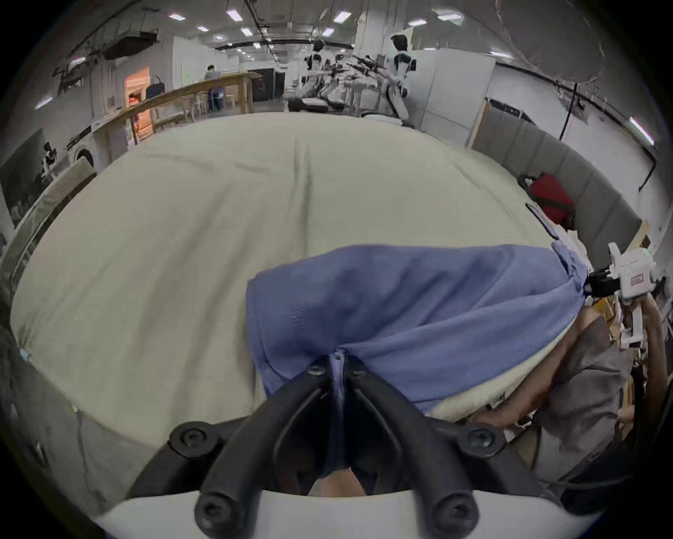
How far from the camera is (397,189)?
275mm

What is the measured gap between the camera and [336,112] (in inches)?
141.57

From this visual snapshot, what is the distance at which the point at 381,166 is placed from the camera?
0.333 meters

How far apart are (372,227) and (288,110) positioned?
4026 mm

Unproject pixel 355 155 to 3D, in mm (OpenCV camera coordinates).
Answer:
(37, -228, 352)

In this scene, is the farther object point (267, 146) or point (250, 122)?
point (250, 122)

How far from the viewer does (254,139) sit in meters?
0.382

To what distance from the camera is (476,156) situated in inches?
30.44

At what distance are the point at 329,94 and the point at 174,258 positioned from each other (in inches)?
206.82

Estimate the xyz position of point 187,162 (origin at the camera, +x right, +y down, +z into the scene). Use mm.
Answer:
(-297, -213, 285)

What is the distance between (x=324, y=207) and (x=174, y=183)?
10.10 inches

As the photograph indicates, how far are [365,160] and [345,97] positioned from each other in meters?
4.854

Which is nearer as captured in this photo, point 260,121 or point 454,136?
point 260,121

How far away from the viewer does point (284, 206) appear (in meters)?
0.204

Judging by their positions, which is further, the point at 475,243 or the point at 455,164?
the point at 455,164

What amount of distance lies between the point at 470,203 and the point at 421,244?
0.223m

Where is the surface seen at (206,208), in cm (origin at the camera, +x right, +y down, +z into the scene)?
(-15.0, -7.1, 19.1)

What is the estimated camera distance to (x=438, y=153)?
0.539 metres

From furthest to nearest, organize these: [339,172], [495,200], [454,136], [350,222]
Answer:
[454,136] → [495,200] → [339,172] → [350,222]

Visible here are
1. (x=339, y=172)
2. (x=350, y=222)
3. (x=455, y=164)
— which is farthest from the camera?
(x=455, y=164)

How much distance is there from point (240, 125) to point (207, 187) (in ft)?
1.688

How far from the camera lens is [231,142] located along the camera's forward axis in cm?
37.0

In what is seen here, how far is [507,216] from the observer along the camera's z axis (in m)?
0.323
